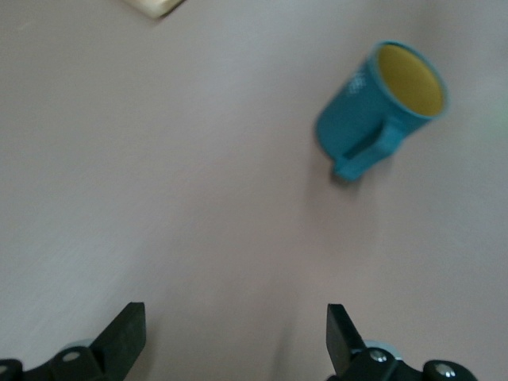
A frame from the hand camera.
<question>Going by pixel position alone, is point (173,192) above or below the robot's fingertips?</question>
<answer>Point (173,192) appears above the robot's fingertips in the picture.</answer>
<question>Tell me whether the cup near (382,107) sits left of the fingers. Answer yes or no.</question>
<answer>No.</answer>
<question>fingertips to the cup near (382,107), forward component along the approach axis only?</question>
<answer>Something like 8.9 centimeters.</answer>
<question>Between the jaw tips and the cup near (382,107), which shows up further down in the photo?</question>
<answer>The jaw tips are further down in the photo.</answer>
